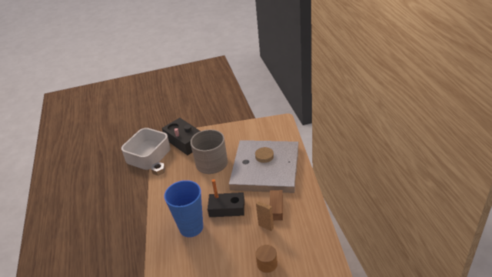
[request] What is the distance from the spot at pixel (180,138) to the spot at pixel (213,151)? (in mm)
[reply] 149 mm
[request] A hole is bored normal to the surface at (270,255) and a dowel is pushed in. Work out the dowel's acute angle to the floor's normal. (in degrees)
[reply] 1°
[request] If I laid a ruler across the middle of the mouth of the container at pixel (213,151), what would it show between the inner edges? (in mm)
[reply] 82 mm
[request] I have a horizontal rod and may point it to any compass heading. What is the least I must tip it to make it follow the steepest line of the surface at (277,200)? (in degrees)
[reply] 0°
